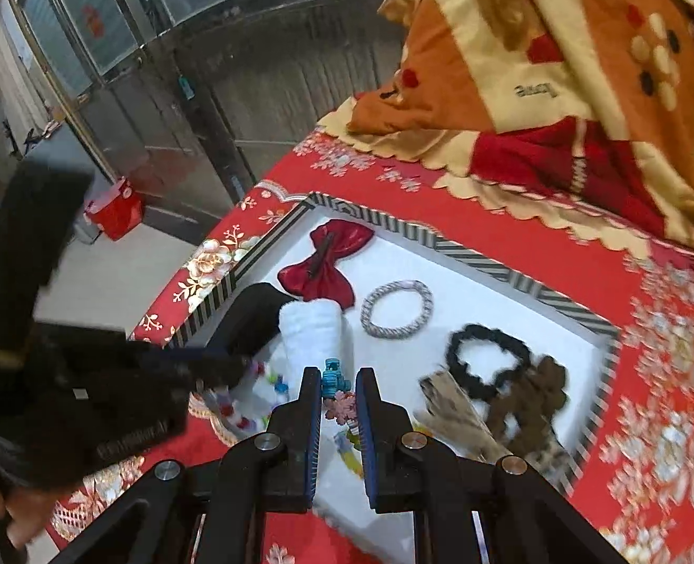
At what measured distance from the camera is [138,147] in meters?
1.425

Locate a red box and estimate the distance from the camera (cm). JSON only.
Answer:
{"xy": [115, 208], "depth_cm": 186.2}

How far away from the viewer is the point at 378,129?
43.6 centimetres

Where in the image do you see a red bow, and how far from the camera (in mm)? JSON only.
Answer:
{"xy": [328, 261], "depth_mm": 309}

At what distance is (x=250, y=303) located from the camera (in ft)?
0.900

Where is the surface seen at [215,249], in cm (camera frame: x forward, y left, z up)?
(36.6, 15.7, 4.1)

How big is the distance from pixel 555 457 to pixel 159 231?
7.390 feet

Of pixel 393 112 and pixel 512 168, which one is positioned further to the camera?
pixel 393 112

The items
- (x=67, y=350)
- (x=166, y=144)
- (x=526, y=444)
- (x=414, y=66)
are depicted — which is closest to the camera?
(x=67, y=350)

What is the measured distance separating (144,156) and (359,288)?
1.789 meters

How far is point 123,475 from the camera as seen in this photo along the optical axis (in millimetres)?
227

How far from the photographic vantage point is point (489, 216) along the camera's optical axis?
1.066 ft

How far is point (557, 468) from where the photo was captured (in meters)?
0.162

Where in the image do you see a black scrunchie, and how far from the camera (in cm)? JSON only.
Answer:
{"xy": [486, 356], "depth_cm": 23.7}

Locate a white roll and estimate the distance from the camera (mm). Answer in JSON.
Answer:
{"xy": [315, 337], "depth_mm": 237}

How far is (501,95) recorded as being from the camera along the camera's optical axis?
1.147 ft

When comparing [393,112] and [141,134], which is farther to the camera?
[141,134]

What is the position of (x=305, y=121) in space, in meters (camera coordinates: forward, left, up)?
(0.840, 0.112, 0.457)

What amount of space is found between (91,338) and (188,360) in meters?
0.059

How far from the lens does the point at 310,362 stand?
0.750ft

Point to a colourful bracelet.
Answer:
(332, 383)

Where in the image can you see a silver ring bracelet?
(396, 309)

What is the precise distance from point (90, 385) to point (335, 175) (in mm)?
382
